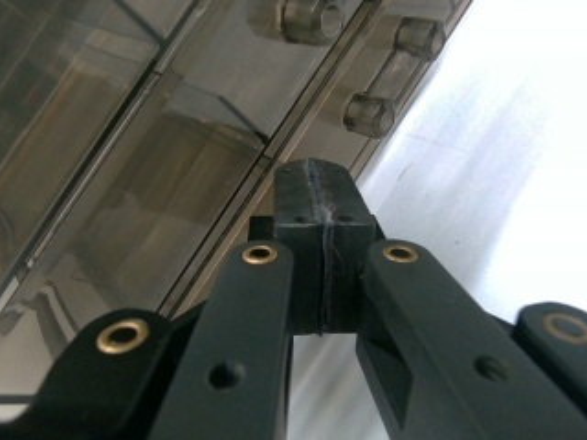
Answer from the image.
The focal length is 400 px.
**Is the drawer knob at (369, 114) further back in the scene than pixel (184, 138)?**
yes

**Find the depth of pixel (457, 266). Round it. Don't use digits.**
ten centimetres

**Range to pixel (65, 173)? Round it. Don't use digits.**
six centimetres

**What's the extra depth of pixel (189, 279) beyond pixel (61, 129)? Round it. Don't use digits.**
three centimetres

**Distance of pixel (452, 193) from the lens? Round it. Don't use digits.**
eleven centimetres

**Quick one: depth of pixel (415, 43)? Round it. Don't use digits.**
ten centimetres

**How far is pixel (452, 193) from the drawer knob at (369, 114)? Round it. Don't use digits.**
three centimetres

